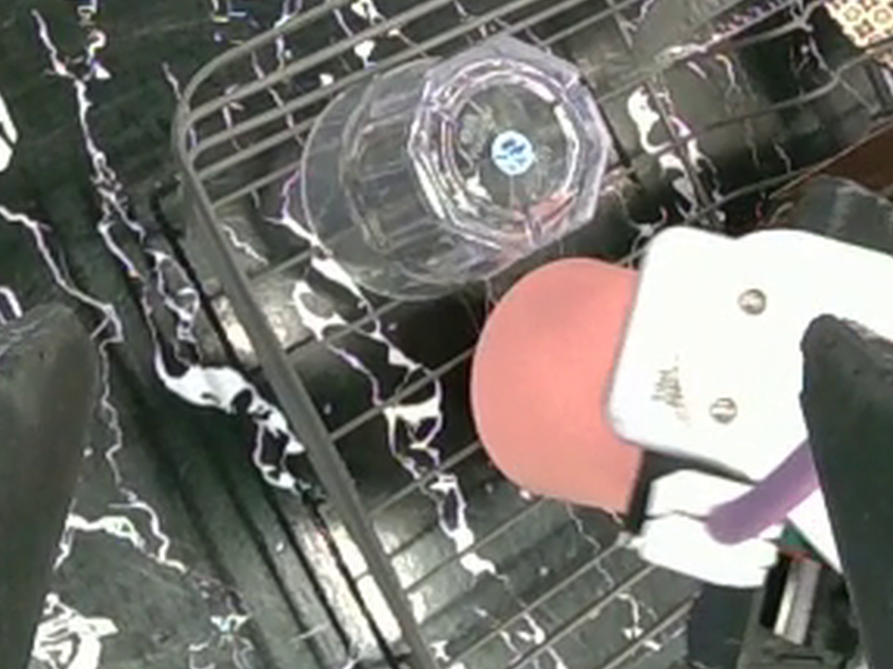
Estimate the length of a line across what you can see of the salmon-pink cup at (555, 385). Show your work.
Actual size ~ 7.6 cm
Edges: (550, 266), (561, 500)
Size in the image = sqrt((561 - 550)**2 + (500 - 266)**2) = 234 px
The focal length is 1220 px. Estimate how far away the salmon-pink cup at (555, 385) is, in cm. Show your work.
Depth = focal length * actual size / size in the image = 1220 * 7.6 / 234 = 39.6 cm
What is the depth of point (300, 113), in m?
0.46
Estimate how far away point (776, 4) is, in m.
0.55
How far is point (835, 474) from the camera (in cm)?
13.8
